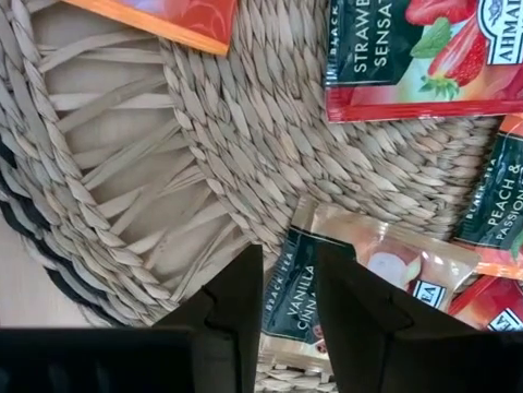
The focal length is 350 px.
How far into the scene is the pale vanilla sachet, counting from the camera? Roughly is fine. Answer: 13 cm.
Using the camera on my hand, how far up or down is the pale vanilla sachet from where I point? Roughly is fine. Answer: Down by 2 cm.
